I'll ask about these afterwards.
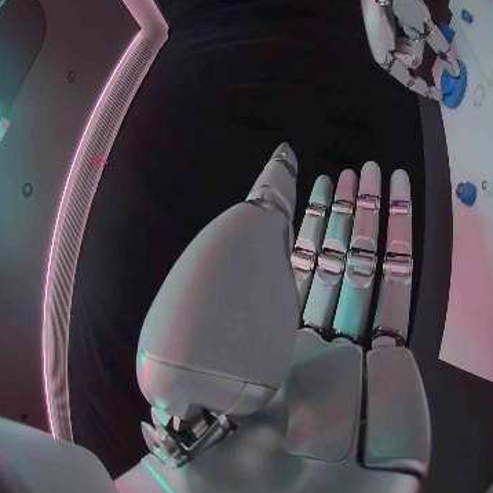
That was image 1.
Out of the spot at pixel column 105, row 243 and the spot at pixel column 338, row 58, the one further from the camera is the spot at pixel column 105, row 243.
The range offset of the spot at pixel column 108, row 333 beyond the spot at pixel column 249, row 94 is one hundred twenty millimetres.
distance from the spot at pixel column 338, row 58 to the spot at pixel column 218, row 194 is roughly seven hundred fourteen millimetres
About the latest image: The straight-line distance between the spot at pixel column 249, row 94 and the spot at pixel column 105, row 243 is nine hundred eighty-six millimetres.
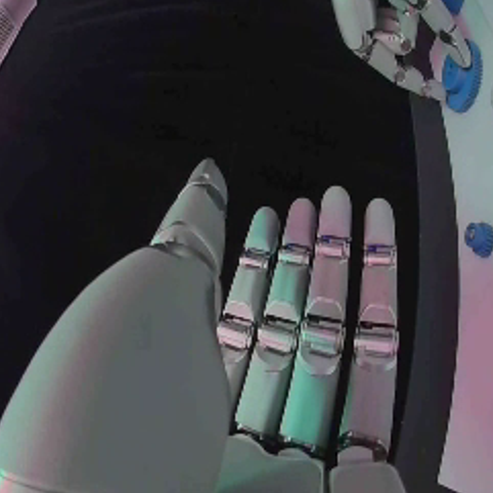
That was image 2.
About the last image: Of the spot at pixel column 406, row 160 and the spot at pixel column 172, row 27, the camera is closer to the spot at pixel column 406, row 160.
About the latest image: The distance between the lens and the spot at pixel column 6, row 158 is seven hundred twenty-seven millimetres.
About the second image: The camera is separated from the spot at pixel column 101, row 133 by seven hundred twenty-two millimetres.
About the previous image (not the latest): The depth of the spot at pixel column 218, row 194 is six hundred eighty-nine millimetres.
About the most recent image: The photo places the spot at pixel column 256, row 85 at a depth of seven hundred forty-two millimetres.
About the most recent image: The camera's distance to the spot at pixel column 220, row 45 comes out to seven hundred ninety millimetres.
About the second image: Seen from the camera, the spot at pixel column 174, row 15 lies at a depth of eight hundred forty-eight millimetres.
